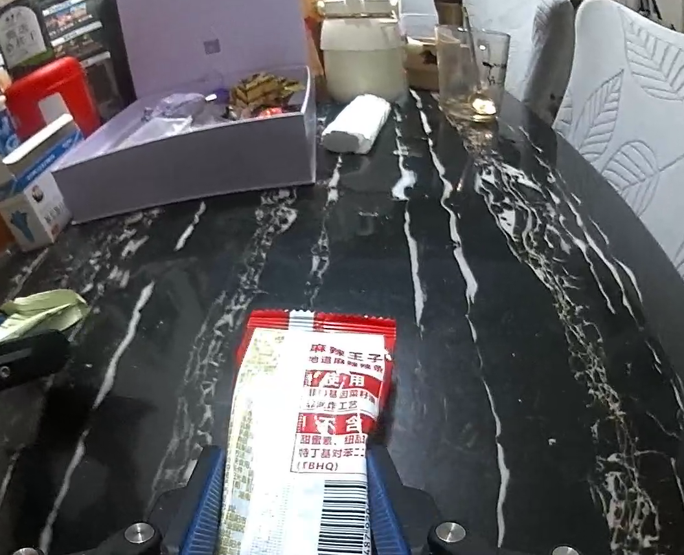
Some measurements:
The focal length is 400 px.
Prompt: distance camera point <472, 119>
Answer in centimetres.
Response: 42.3 centimetres

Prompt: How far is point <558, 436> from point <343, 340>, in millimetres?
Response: 99 millimetres

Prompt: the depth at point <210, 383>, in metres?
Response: 0.167 metres

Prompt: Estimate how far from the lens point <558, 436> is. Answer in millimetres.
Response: 138 millimetres

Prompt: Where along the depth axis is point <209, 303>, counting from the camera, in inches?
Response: 8.2 inches

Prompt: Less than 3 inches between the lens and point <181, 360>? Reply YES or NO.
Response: NO

